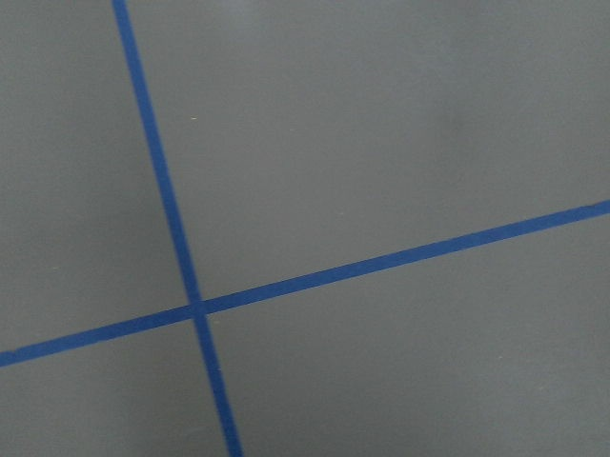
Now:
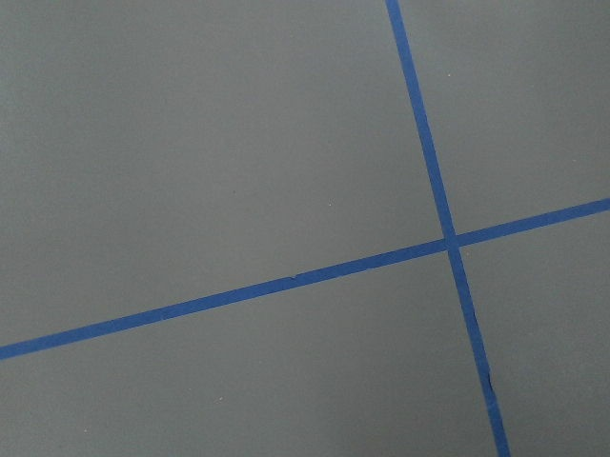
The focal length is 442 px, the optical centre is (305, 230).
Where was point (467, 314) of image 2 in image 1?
[214, 392]
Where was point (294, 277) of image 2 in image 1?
[14, 351]
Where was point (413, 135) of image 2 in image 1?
[155, 187]
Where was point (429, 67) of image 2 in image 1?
[175, 109]
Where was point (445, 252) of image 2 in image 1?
[190, 320]
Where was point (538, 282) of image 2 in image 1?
[299, 354]
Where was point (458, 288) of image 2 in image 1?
[205, 362]
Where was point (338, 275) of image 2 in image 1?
[65, 348]
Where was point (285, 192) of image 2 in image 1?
[6, 254]
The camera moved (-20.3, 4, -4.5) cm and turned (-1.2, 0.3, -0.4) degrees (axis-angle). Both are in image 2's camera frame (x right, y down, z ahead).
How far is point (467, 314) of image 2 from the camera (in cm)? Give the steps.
In image 1: (214, 392)
Lens distortion: small
With the camera's turn undone = (214, 392) rotated by (1.2, -0.3, 0.4) degrees = (211, 381)
Parallax in x = 211 - 467 = -256 px
Pixels from centre = 211 - 305 = -94 px
Depth = (focal length * move right - pixels from centre * move ahead) / parallax = (442 * (-20.3) - (-94) * (-4.5)) / (-256) = (-8972.6 - 423) / (-256) = -9395.6 / (-256) = 36.7 cm
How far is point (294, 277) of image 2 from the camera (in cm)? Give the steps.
In image 1: (14, 351)
Lens distortion: small
With the camera's turn undone = (14, 351) rotated by (1.2, -0.3, 0.4) degrees = (11, 339)
Parallax in x = 11 - 294 = -283 px
Pixels from centre = 11 - 305 = -294 px
Depth = (focal length * move right - pixels from centre * move ahead) / parallax = (442 * (-20.3) - (-294) * (-4.5)) / (-283) = (-8972.6 - 1323) / (-283) = -10295.6 / (-283) = 36.4 cm
